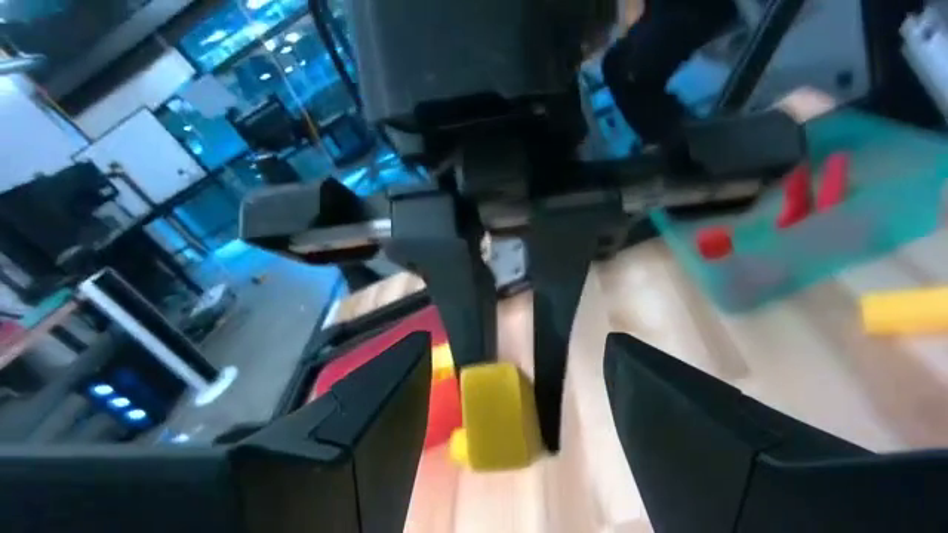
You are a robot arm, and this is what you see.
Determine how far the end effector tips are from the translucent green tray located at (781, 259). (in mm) About 325 millimetres.
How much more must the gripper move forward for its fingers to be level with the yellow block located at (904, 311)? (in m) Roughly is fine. About 0.18 metres.
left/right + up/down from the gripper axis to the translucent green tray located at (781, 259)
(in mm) Right: 213 millimetres; down: 57 millimetres.
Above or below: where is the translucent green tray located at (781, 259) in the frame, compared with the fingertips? Above.
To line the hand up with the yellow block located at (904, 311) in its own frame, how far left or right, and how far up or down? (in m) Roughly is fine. Right: 0.26 metres; down: 0.07 metres.
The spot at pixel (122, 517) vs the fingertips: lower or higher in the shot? Lower.
